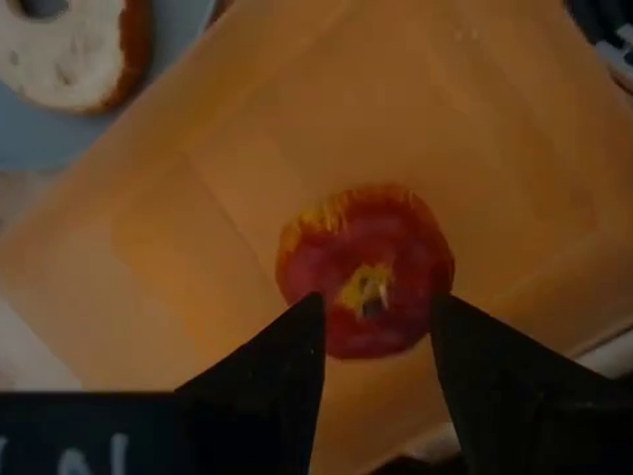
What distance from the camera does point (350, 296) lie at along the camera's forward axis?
0.167 m

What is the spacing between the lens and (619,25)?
0.189m

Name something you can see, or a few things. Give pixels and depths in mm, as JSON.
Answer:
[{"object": "small red apple", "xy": [367, 264], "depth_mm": 164}, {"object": "orange board", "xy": [516, 172], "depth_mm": 218}]

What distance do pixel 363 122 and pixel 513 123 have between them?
7.7cm

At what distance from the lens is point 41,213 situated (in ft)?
0.885

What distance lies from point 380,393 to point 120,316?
0.557 feet

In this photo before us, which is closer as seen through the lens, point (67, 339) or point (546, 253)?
point (546, 253)

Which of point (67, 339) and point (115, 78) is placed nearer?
point (115, 78)

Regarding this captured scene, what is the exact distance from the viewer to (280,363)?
6.9cm

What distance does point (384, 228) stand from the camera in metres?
0.165

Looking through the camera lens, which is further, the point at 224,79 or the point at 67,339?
the point at 67,339

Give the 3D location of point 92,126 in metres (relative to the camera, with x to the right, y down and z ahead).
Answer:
(-0.119, -0.060, 0.237)

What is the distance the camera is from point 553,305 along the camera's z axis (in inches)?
9.09

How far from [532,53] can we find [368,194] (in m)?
0.117

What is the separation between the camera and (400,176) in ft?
0.750

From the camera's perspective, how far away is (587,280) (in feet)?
0.737

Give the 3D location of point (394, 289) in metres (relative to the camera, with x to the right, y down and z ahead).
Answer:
(0.031, 0.021, 0.167)

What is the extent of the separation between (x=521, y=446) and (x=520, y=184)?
18.5 cm
